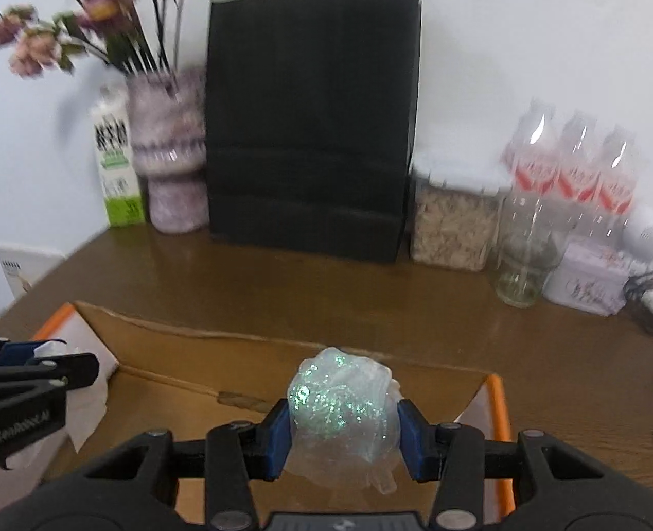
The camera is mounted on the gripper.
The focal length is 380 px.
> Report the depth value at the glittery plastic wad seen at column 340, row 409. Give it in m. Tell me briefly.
The glittery plastic wad seen at column 340, row 409 sits about 0.120m away.
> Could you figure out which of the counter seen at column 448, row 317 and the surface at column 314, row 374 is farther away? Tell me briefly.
It would be the counter seen at column 448, row 317.
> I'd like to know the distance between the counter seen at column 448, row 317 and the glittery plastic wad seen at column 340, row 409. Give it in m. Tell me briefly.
approx 0.280m
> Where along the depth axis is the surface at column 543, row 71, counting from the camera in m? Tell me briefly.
The camera is 0.384m from the surface at column 543, row 71.
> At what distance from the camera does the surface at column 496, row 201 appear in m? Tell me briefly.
Somewhere near 0.393m.
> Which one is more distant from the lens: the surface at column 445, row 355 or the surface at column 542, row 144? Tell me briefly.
I think the surface at column 542, row 144.
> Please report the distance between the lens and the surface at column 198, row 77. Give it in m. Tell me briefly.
The surface at column 198, row 77 sits about 0.432m away.
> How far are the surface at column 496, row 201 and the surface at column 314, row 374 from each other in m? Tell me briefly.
Approximately 0.342m.
